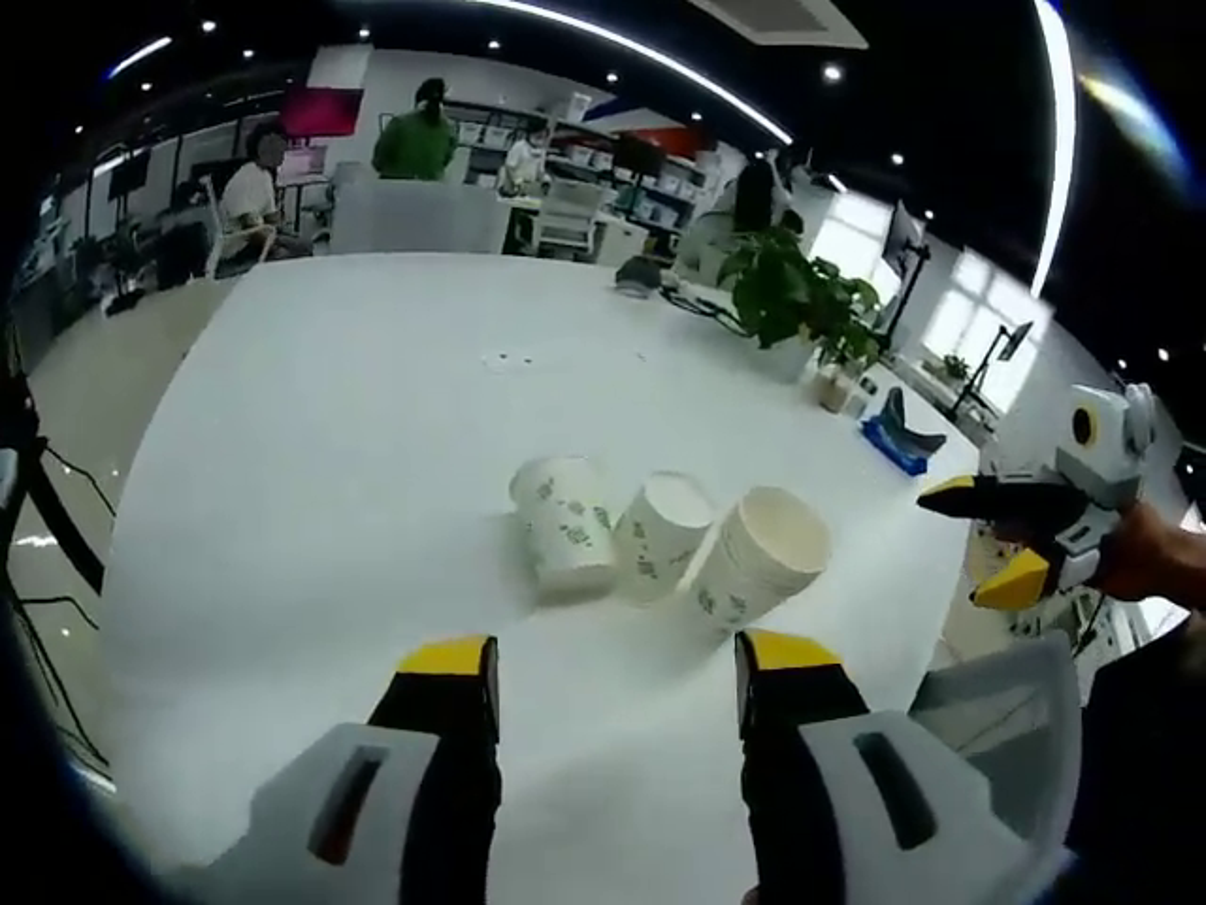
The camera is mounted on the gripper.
Which direction, right or left, must x grow across the image so that the green plant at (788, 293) gets a larger x than the white paper cup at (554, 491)? right
Would the green plant lead if the green plant and the white paper cup got reeled in toward the camera together? no
Swinging the camera left or right would put the green plant closer to the centre of view. Which is it? right
Imagine walking toward the camera from a point far beyond both objects along its line of sight. Which would you reach first, the green plant or the white paper cup? the green plant
